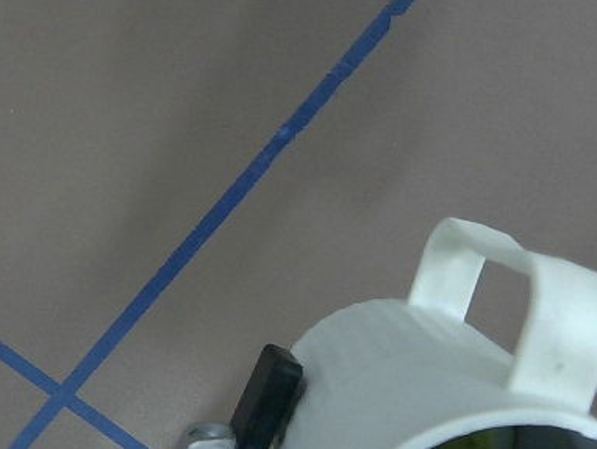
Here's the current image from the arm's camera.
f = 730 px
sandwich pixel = No sandwich visible
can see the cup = True
